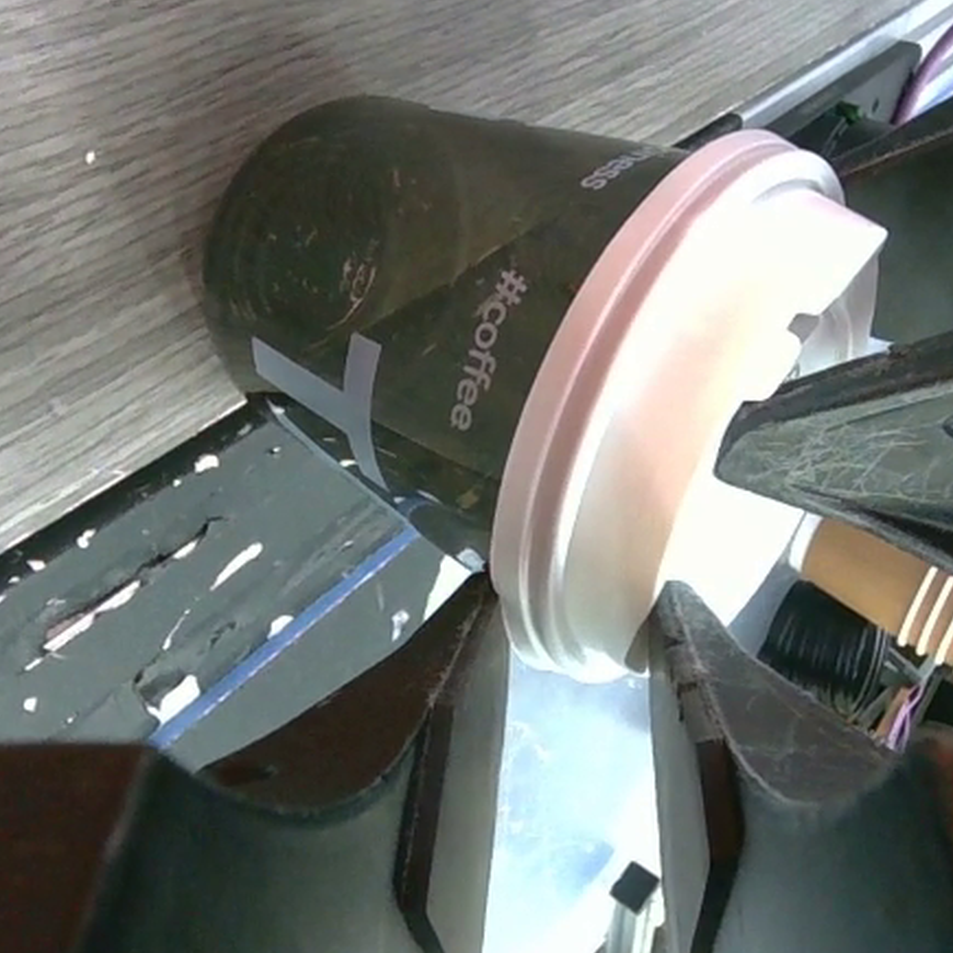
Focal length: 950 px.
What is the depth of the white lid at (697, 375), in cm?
13.0
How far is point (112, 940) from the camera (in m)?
0.033
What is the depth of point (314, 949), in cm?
5.6
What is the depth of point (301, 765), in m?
0.073
